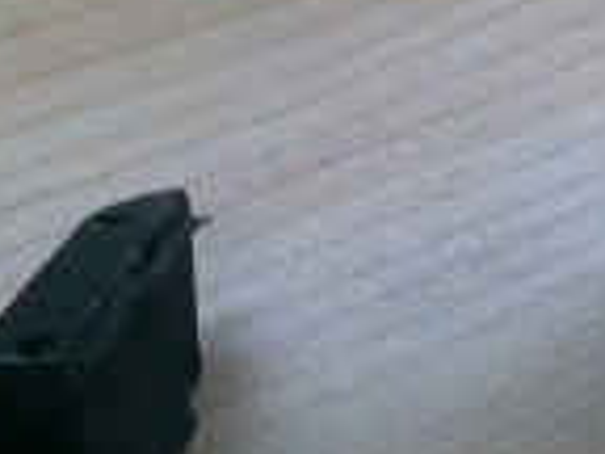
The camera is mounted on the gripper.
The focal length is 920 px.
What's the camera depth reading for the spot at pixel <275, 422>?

10.6 cm

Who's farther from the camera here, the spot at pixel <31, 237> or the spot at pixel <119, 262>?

the spot at pixel <31, 237>

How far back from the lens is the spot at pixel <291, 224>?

11.8 cm

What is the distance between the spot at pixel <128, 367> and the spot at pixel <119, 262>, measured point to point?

0.9 cm

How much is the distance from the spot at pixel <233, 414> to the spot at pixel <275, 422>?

0.5 cm

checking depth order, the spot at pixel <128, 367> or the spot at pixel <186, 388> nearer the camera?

the spot at pixel <128, 367>

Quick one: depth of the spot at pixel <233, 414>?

10.7 cm

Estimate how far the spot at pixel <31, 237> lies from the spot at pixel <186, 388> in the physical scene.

3.4 cm

